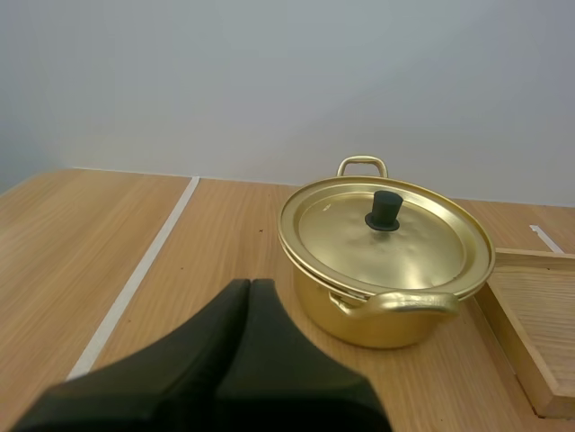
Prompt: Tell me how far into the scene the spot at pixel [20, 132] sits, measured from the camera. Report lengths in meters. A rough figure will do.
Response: It's roughly 0.47 meters from the lens.

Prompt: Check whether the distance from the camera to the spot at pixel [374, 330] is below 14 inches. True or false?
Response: True.

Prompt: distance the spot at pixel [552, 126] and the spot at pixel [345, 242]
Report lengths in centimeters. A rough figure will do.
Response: Around 36 centimeters.

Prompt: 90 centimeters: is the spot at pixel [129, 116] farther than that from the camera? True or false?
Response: False.

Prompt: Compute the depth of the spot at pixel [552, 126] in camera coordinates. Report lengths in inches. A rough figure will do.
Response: Roughly 17 inches from the viewpoint.

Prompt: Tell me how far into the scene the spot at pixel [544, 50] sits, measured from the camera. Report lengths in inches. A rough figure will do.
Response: Approximately 15 inches.

